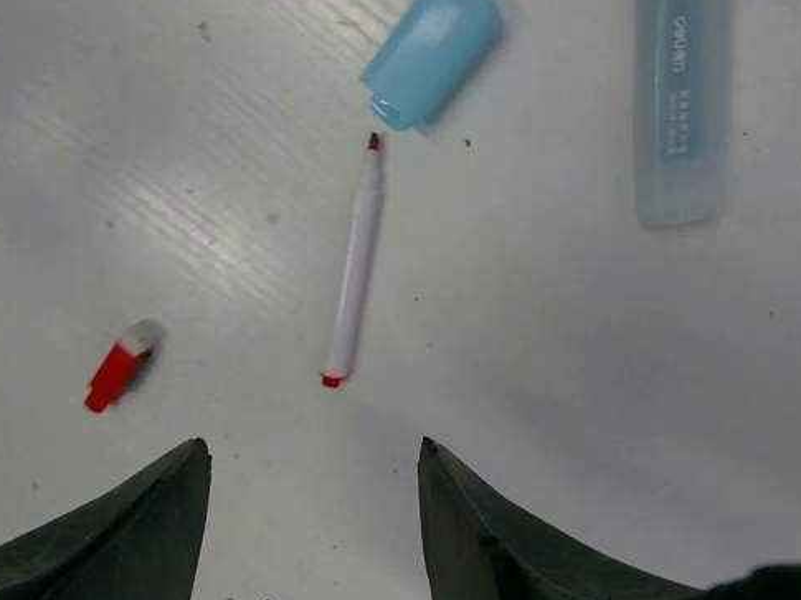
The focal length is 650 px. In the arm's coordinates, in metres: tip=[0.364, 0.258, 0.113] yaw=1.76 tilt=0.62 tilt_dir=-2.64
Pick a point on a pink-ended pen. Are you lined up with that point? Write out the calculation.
Pink-ended pen: pixel (370, 189)
Going straight down, the gripper lands at: (375, 355)
Gap right in the image: about -0.002 m
Gap up in the image: about 0.058 m
Image right, in the arm's axes = (cos(yaw), sin(yaw)) = (cos(1.76), sin(1.76)) = (-0.188, 0.982)
Image up, in the arm's axes = (-sin(yaw), cos(yaw)) = (-0.982, -0.188)
Move = gap right * image right + gap up * image up = -0.002 * (-0.188, 0.982) + 0.058 * (-0.982, -0.188) = (-0.057, -0.013) m
Target = tip + move = (0.364, 0.258) + (-0.057, -0.013) = (0.307, 0.245) m
Length of the move = sqrt((-0.057)^2 + (-0.013)^2) = 0.058 m
Lined up (within 0.02 m)? 0.058 >= 0.02, so no
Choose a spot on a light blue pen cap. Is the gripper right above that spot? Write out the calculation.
Light blue pen cap: pixel (450, 25)
Going straight down, the gripper lands at: (375, 355)
Gap right in the image: about 0.023 m
Gap up in the image: about 0.104 m
Image right, in the arm's axes = (cos(yaw), sin(yaw)) = (cos(1.76), sin(1.76)) = (-0.188, 0.982)
Image up, in the arm's axes = (-sin(yaw), cos(yaw)) = (-0.982, -0.188)
Move = gap right * image right + gap up * image up = 0.023 * (-0.188, 0.982) + 0.104 * (-0.982, -0.188) = (-0.106, 0.003) m
Target = tip + move = (0.364, 0.258) + (-0.106, 0.003) = (0.258, 0.261) m
Length of the move = sqrt((-0.106)^2 + 0.003^2) = 0.106 m
Lined up (within 0.02 m)? 0.106 >= 0.02, so no
